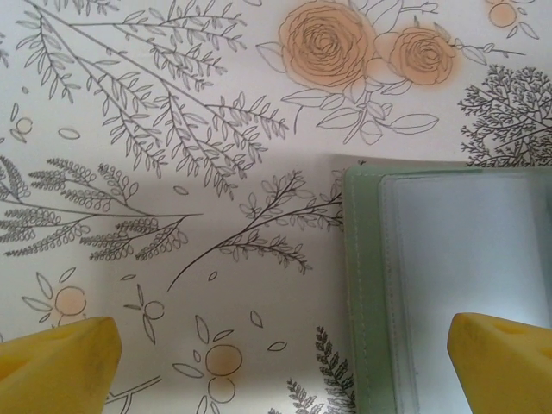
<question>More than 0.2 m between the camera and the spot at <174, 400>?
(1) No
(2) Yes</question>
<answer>(1) No</answer>
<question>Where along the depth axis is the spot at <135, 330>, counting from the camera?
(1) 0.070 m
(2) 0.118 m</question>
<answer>(2) 0.118 m</answer>
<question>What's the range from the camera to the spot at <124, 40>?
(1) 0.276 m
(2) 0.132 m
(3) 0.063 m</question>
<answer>(2) 0.132 m</answer>
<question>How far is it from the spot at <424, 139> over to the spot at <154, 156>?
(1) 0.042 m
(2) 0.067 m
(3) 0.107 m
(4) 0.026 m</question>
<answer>(3) 0.107 m</answer>
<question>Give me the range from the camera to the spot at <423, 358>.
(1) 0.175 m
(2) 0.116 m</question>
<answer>(2) 0.116 m</answer>
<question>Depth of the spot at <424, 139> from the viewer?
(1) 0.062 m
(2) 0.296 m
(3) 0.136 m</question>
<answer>(3) 0.136 m</answer>
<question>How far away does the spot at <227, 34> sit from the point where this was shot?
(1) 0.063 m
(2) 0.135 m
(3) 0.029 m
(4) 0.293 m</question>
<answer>(2) 0.135 m</answer>
